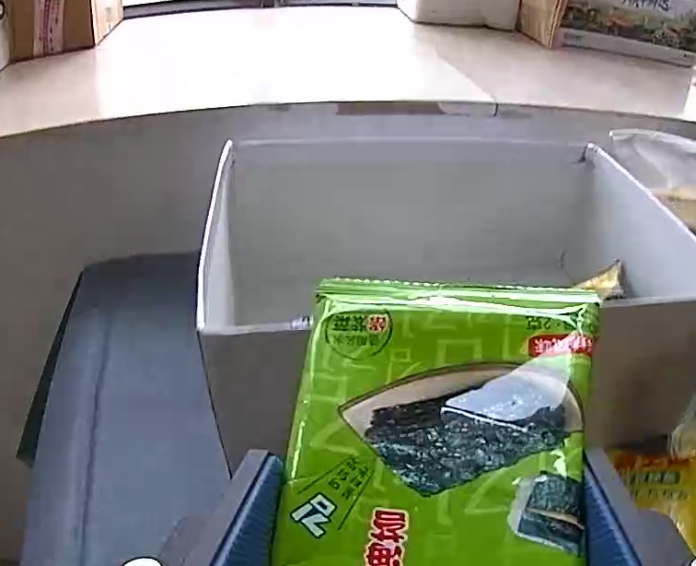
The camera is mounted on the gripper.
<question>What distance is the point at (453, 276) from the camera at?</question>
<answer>19 in</answer>
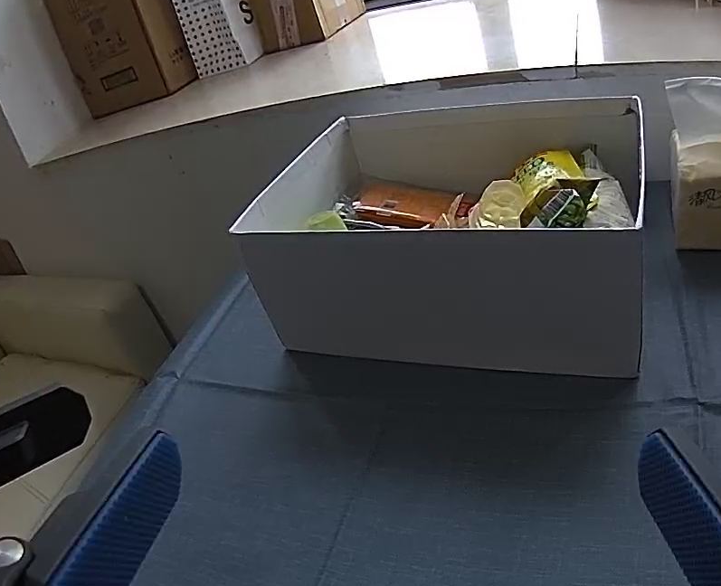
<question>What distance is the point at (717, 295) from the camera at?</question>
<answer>14 in</answer>
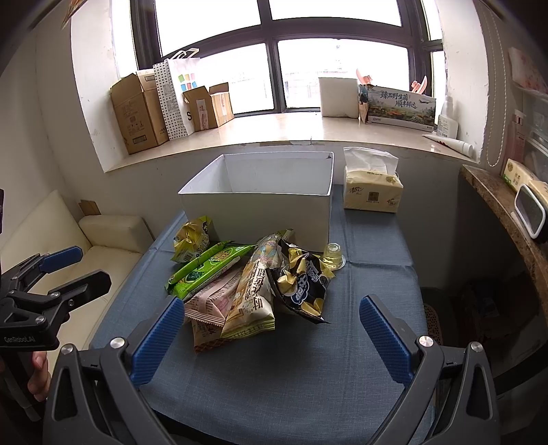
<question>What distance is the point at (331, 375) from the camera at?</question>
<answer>9 in</answer>
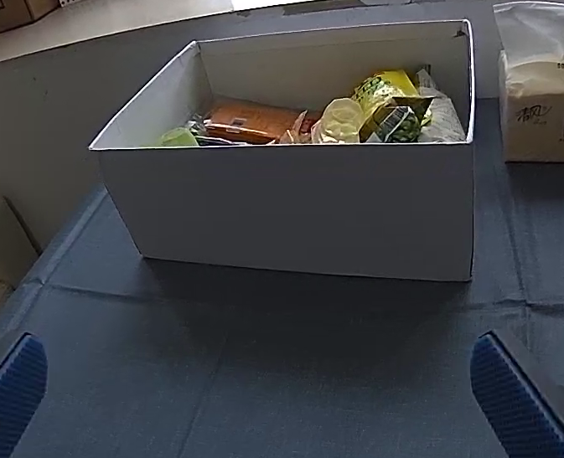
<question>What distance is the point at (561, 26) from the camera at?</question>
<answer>15 in</answer>
